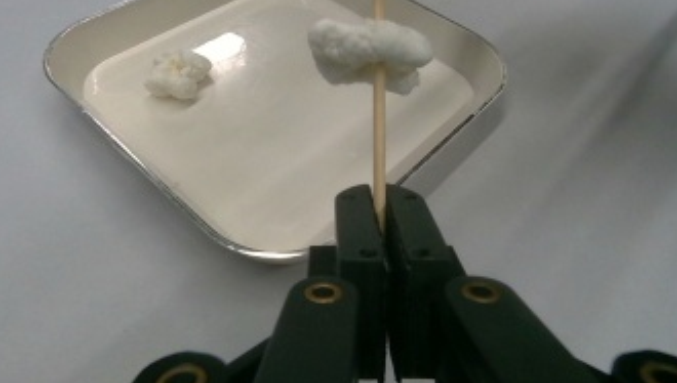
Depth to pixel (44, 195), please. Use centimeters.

15.5 cm

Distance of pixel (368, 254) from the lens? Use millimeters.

80 mm

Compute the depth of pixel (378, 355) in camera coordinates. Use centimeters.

7.7 cm

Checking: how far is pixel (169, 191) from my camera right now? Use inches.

5.5 in

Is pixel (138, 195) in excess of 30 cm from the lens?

no

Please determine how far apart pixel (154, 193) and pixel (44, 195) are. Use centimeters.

3.8 cm

